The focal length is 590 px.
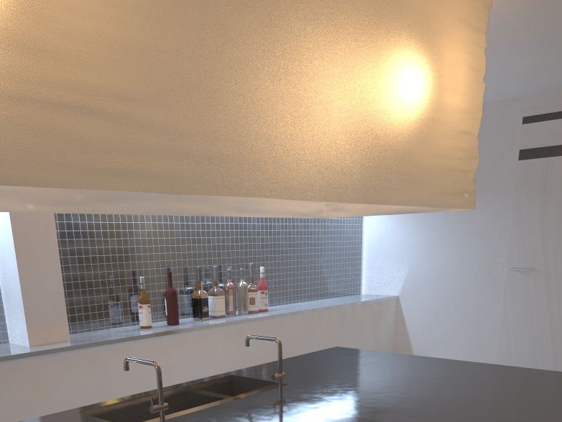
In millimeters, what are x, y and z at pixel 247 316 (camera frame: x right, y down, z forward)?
(-127, 385, 2307)

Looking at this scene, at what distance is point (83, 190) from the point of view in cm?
121

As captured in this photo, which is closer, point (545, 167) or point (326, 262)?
point (545, 167)

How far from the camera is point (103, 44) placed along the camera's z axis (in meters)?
0.76

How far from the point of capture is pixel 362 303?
2.83 metres

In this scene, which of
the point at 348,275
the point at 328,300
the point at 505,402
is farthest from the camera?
the point at 348,275

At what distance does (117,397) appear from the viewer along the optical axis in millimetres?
1780

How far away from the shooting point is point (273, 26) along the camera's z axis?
0.97 m

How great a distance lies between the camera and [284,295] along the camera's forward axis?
274 cm

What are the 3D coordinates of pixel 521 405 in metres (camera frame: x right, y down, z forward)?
(0.48, 0.36, 1.13)

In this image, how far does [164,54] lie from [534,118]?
2.25 m

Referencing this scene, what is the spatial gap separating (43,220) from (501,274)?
6.37 feet

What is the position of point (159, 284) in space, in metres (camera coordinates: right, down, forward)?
(-0.44, 0.25, 2.21)

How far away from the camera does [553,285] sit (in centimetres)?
261

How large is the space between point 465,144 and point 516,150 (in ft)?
4.76

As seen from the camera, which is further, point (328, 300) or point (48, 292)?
point (328, 300)

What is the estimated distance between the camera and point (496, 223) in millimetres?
2796

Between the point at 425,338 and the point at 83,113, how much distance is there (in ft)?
8.30

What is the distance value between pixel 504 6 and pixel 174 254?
48.3 inches

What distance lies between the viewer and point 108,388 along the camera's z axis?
5.78 feet

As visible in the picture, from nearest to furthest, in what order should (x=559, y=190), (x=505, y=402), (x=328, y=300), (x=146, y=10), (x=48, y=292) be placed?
(x=146, y=10) → (x=505, y=402) → (x=48, y=292) → (x=559, y=190) → (x=328, y=300)

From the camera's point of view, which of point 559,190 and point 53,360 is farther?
point 559,190

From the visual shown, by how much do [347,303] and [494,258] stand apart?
26.6 inches
